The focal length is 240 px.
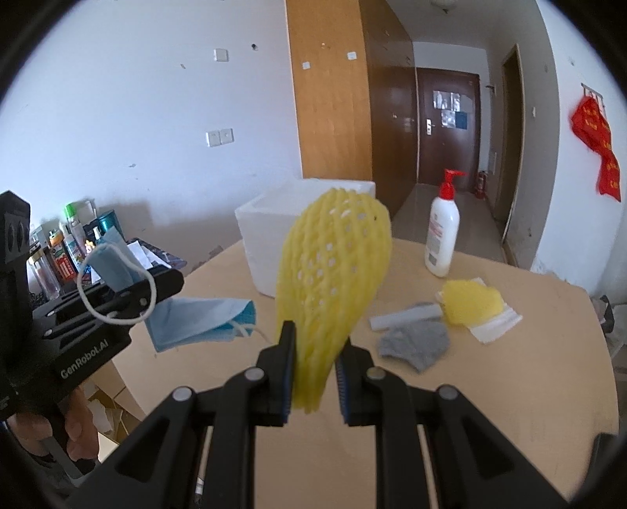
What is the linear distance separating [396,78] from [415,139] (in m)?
1.496

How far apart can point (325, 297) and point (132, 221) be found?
111.1cm

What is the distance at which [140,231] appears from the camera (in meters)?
0.875

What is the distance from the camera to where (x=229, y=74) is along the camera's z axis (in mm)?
975

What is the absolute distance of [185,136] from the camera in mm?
930

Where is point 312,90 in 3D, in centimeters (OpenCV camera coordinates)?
(-1.4, -127.7, 140.0)

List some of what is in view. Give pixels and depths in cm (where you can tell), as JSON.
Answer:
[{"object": "mask", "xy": [114, 266], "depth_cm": 11.2}, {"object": "lotion pump bottle", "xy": [441, 239], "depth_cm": 37.6}, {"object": "grey cloth", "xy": [415, 345], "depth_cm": 28.6}, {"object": "yellow foam net sleeve", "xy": [333, 274]}]

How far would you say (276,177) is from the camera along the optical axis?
1599 millimetres

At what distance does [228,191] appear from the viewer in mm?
1277

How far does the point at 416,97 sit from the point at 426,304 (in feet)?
12.865

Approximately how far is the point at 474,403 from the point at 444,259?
25.8 cm

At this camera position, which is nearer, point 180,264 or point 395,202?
point 180,264

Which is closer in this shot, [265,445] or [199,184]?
[265,445]

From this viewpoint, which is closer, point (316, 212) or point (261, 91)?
point (316, 212)

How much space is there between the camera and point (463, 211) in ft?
8.434

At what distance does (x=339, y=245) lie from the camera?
0.322 feet

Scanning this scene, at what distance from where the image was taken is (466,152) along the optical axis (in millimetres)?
2898

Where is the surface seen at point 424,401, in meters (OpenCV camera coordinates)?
(0.037, 0.045, 0.065)
